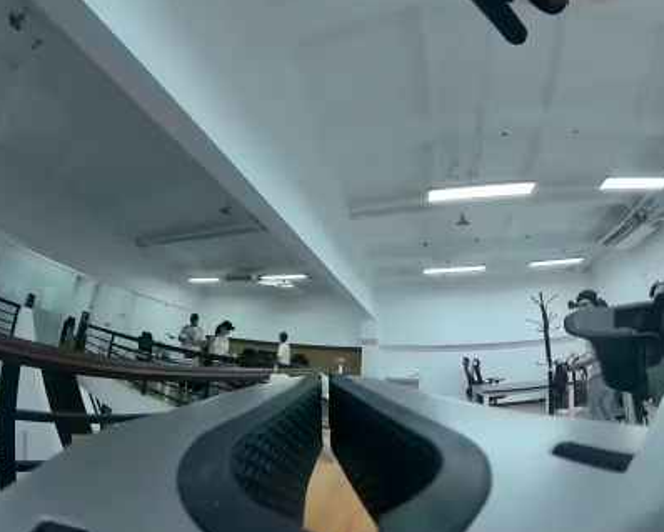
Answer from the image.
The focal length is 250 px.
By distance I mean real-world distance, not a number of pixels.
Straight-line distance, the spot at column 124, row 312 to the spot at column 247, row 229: 4.5 m.
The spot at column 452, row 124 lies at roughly 2.8 m from the camera.
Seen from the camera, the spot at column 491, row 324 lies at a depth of 5.5 m.
